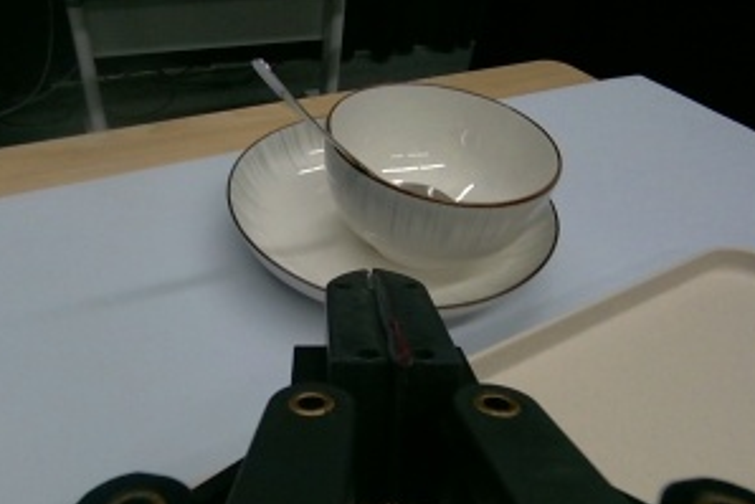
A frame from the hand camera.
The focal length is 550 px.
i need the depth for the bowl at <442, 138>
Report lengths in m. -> Around 0.312 m
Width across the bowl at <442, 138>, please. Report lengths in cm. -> Around 10.7 cm
